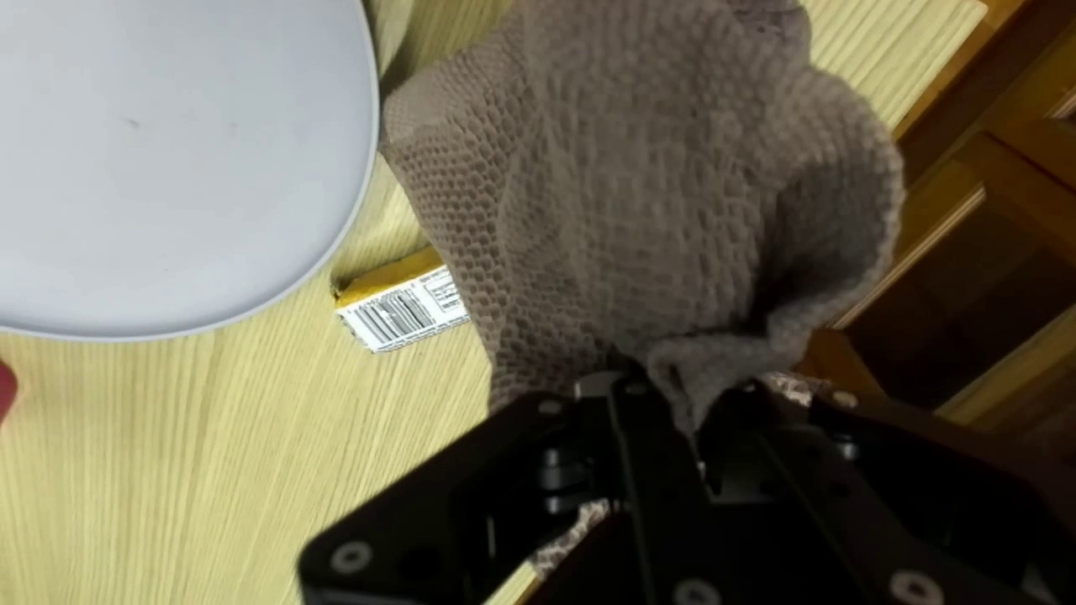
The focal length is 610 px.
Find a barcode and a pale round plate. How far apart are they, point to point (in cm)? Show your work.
Barcode: at (393, 316), depth ≈ 29.6 cm
Pale round plate: at (188, 107), depth ≈ 24.3 cm
Gap in the image plane ≈ 10.9 cm
Depth gap = 29.6 - 24.3 = 5.3 cm
Distance = sqrt(gap in the image plane^2 + depth gap^2) = sqrt(10.9^2 + 5.3^2) = 12.1 cm
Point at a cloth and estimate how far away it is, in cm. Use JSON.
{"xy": [648, 173], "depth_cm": 13.0}
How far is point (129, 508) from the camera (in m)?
0.414
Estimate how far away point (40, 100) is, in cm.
23.5
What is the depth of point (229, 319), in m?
0.300
